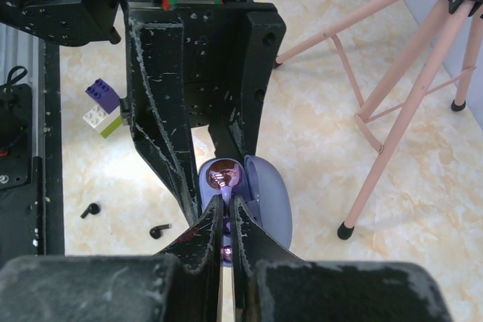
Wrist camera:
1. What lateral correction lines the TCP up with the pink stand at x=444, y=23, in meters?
Right 0.187m
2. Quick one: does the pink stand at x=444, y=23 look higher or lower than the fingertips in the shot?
Higher
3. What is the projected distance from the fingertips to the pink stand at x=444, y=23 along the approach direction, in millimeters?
175mm
